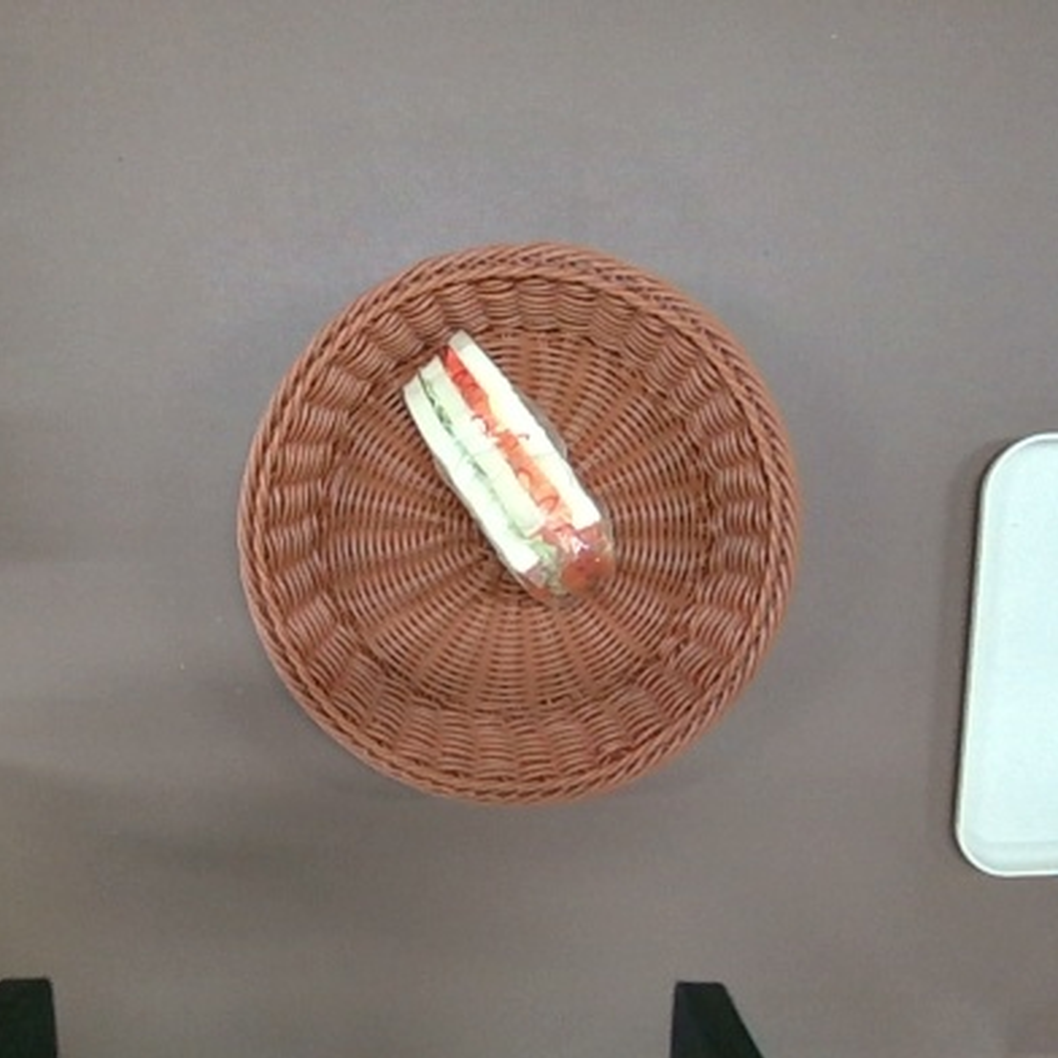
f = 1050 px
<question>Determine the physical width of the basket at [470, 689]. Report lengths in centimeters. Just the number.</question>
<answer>29.0</answer>
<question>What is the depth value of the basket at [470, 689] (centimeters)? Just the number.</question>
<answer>60.8</answer>
